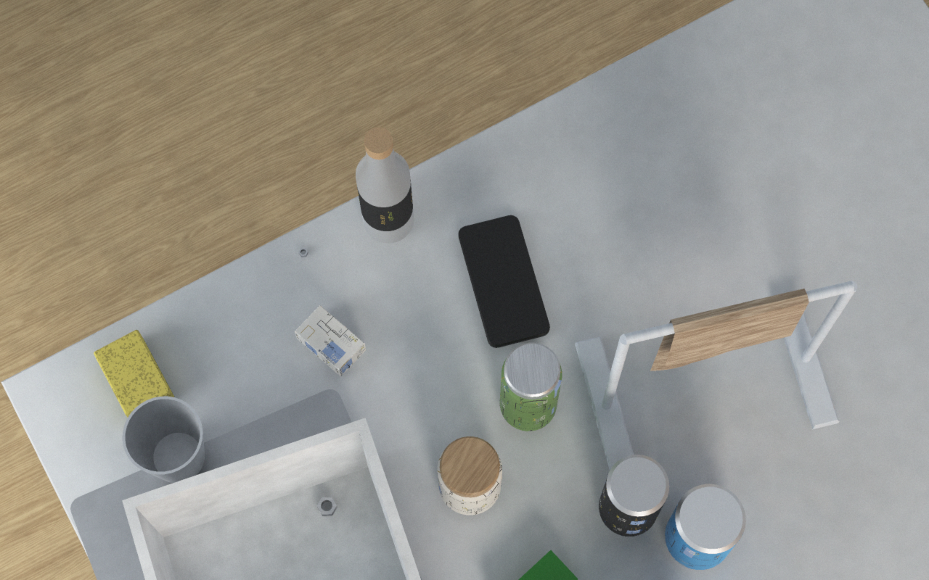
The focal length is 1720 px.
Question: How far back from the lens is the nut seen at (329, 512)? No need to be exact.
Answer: Roughly 1.9 m

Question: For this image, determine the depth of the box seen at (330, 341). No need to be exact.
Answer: Roughly 1.9 m

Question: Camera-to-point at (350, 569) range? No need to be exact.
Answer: Roughly 1.9 m

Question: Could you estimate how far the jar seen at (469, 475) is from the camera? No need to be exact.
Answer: Roughly 1.8 m

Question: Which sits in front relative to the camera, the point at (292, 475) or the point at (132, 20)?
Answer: The point at (292, 475)

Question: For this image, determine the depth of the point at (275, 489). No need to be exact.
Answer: Roughly 1.9 m

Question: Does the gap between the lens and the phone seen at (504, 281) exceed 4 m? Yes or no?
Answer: No

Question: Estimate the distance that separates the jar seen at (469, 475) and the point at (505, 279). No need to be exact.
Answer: Roughly 0.3 m

